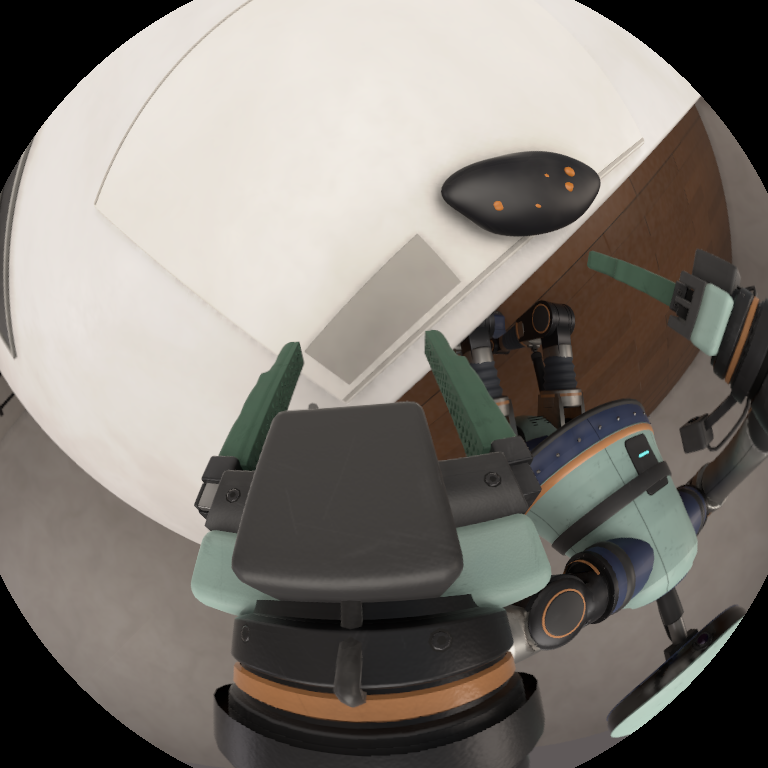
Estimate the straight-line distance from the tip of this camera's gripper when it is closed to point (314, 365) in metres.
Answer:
0.137

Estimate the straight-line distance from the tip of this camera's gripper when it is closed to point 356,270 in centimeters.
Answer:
10.8

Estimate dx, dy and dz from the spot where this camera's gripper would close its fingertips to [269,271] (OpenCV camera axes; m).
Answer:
(-0.100, -0.087, 0.056)

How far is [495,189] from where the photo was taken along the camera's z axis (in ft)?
0.537

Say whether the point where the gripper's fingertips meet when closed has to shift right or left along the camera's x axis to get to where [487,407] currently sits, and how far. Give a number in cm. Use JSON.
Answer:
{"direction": "right", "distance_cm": 5.4}

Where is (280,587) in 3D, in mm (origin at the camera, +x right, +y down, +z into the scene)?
(-13, 26, 24)

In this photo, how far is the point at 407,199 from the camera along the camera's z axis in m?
0.195

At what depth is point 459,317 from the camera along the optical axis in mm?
279

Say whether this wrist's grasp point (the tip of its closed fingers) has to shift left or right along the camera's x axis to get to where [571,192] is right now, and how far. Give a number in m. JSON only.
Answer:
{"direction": "right", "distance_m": 0.197}

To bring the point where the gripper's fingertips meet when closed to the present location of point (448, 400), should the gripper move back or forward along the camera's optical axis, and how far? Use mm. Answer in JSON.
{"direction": "back", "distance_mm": 47}

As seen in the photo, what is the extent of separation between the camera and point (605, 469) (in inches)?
10.62

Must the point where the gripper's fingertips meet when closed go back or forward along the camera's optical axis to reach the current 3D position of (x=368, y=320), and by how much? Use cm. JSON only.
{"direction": "forward", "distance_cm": 9.3}

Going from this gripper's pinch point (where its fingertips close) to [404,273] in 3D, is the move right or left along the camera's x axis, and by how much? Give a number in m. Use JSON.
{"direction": "right", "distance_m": 0.034}

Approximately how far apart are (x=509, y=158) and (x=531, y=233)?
0.077 m

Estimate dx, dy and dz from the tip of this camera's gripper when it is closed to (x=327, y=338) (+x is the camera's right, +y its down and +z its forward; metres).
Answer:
(-0.046, -0.024, 0.100)

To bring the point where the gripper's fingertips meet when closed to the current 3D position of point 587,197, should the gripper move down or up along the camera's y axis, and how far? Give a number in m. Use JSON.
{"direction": "up", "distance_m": 0.166}

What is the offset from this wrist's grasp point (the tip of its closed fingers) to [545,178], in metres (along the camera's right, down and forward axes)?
(0.164, -0.166, -0.014)

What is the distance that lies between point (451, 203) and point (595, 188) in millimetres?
174

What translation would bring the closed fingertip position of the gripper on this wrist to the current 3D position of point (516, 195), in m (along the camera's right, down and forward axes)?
(0.130, -0.142, -0.003)

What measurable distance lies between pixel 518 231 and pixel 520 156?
80mm
